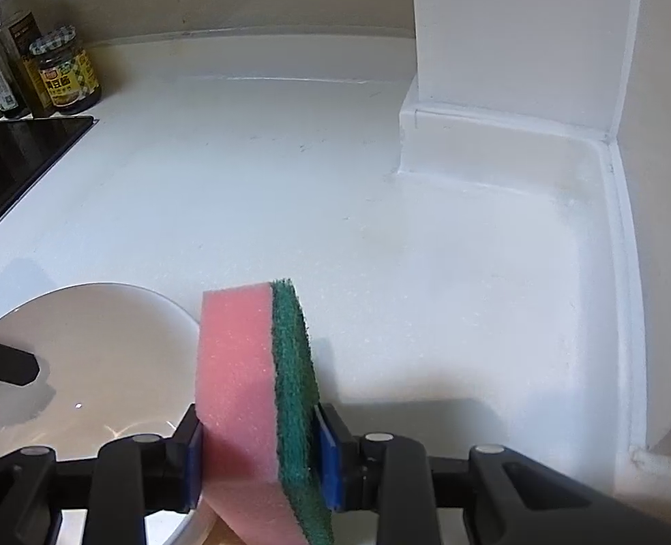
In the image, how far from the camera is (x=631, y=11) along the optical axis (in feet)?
0.759

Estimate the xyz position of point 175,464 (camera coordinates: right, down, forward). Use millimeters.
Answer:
(-30, 37, 88)

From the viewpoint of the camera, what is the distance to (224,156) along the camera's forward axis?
40.3 cm

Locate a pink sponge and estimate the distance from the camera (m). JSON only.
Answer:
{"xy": [249, 398], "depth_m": 0.115}

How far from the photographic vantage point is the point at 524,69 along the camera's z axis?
0.287 m

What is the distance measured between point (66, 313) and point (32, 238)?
0.227 m

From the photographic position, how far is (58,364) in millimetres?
195

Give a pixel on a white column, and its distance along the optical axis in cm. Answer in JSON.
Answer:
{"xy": [515, 58], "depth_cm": 28.4}

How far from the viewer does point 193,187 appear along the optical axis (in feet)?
1.249

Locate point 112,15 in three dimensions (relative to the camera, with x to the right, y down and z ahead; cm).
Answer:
(-24.4, -30.1, 48.7)

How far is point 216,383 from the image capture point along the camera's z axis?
0.118m

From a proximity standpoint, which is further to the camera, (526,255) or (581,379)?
(526,255)

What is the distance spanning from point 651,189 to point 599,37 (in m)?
0.106

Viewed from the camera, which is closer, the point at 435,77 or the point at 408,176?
the point at 435,77

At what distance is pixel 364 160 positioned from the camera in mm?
380

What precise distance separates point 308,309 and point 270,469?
0.189 metres

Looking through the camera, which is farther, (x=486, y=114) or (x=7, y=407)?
(x=486, y=114)

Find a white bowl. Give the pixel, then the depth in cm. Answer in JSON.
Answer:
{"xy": [92, 345], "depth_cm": 19.7}

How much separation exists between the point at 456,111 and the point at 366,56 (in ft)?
0.536

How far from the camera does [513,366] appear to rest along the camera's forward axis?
0.254 meters
